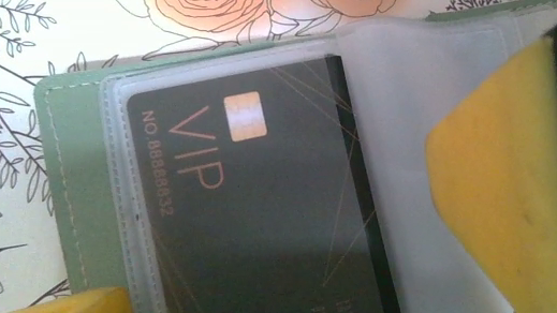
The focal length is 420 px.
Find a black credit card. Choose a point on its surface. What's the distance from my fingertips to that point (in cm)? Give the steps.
Where the fingertips would meet: pixel (339, 303), depth: about 9.4 cm
Black credit card: pixel (282, 306), depth: about 9.7 cm
Ahead = object depth - fingertip depth = 9.7 - 9.4 = 0.3 cm
Right of the fingertips: about -1.3 cm
Down from the fingertips: about 0.2 cm
Total distance = sqrt(ahead^2 + right^2 + down^2) = sqrt(0.3^2 + (-1.3)^2 + 0.2^2) = 1.3 cm
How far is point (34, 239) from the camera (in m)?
0.102
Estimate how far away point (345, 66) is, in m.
0.104
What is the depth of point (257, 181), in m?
0.098
